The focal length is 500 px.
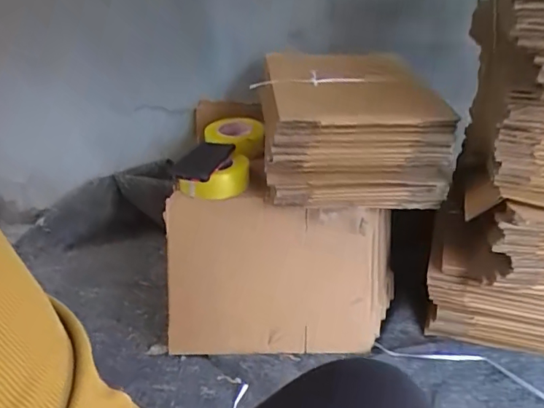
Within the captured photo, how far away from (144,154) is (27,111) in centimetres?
41.0

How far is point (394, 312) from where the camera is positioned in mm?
1011

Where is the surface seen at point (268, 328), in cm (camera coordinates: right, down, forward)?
(-0.6, 24.1, 97.1)

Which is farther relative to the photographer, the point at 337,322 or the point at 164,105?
the point at 164,105

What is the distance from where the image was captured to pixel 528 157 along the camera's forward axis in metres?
0.758

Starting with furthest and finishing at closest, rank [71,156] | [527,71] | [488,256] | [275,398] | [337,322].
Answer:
1. [71,156]
2. [337,322]
3. [488,256]
4. [527,71]
5. [275,398]

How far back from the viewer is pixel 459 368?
2.946ft

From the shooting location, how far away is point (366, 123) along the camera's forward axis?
0.811 meters

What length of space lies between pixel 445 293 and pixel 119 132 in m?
0.954

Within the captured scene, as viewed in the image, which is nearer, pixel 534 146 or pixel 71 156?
pixel 534 146

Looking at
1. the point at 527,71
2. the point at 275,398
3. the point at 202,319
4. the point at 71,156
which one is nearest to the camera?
the point at 275,398

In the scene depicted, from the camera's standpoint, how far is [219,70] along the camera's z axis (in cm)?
117.9

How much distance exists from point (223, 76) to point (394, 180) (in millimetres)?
513

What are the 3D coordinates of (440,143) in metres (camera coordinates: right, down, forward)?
(0.282, -0.100, 0.836)

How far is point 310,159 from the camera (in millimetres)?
831

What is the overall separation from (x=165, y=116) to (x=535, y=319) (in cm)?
96.6

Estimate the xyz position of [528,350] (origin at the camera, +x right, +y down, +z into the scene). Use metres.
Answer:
(0.477, 0.273, 0.932)

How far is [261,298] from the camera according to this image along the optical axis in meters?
0.969

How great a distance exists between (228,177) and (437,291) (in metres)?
0.442

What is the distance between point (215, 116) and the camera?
3.923 ft

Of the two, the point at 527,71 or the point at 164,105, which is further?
the point at 164,105

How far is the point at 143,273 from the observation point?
120.6 centimetres

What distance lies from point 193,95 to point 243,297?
1.815ft
